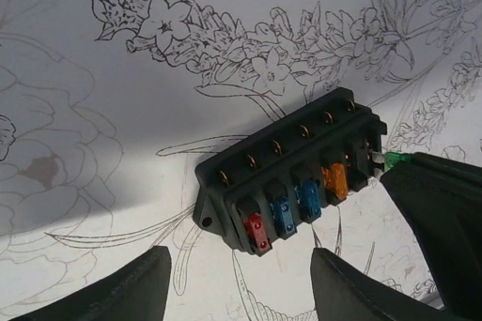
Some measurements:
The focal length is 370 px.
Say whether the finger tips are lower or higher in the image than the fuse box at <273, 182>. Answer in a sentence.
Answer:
In the image, the finger tips appear lower than the fuse box at <273, 182>.
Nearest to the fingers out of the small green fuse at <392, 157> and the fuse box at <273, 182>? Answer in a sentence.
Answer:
The fuse box — that one's closer.
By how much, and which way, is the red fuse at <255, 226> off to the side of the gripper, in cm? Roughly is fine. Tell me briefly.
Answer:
Around 1 centimetre right.
